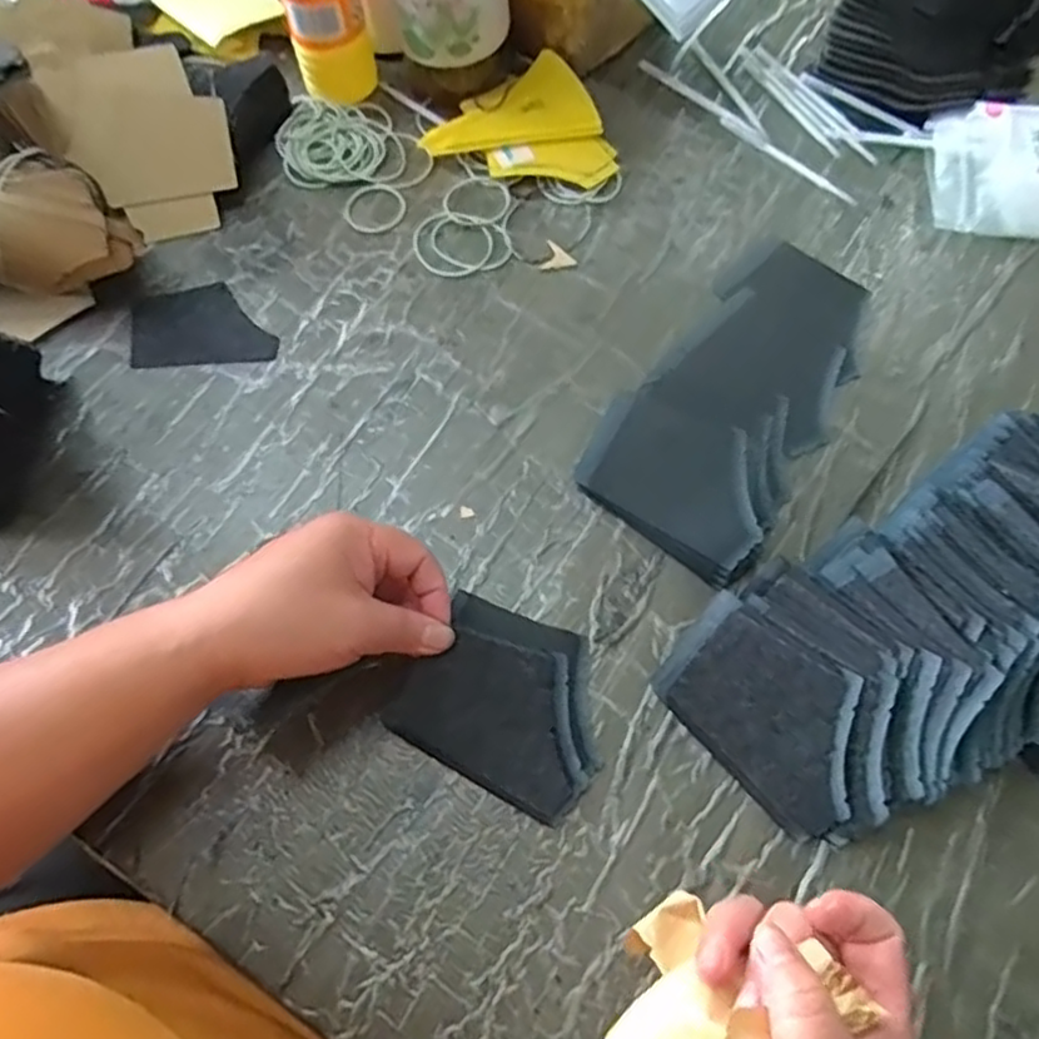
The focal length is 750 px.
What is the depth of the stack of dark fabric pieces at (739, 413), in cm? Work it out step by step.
Endpoints: (815, 259), (649, 541)
Actual size: about 19.5 cm
Size in the image = sqrt((815 - 649)^2 + (541 - 259)^2) = 327 px
Distance from the camera = focal length * actual size / size in the image = 750 * 19.5 / 327 = 44.7 cm
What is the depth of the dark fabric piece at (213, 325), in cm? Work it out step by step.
Endpoints: (130, 346), (278, 338)
Actual size: about 9.6 cm
Size in the image = sqrt((278 - 130)^2 + (346 - 338)^2) = 148 px
Distance from the camera = focal length * actual size / size in the image = 750 * 9.6 / 148 = 48.6 cm
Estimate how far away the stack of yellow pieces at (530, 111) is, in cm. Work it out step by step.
Endpoints: (428, 154), (567, 63)
Actual size: about 11.8 cm
Size in the image = sqrt((567 - 428)^2 + (154 - 63)^2) = 166 px
Distance from the camera = focal length * actual size / size in the image = 750 * 11.8 / 166 = 53.3 cm
